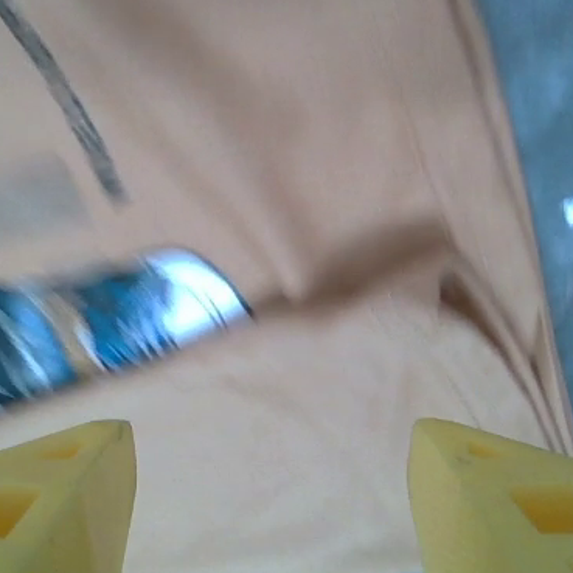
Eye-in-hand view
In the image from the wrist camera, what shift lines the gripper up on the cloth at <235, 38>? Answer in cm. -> Left by 0.9cm, up by 4.8cm.
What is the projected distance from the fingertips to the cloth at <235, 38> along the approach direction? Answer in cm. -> ~7.7cm.
